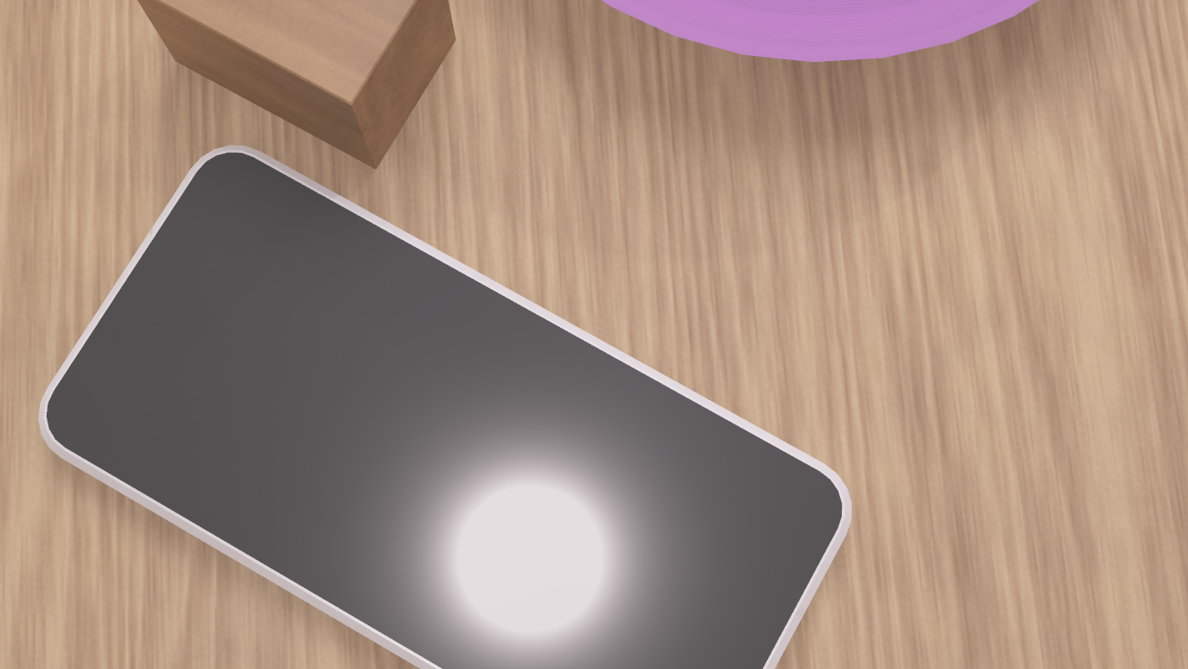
the phone at x=432, y=445 depth value	315mm.
3D distance between the point at x=705, y=450 and the phone at x=432, y=445	51mm.
estimated depth of the point at x=810, y=235	333mm.
depth at the point at x=1162, y=563	318mm.
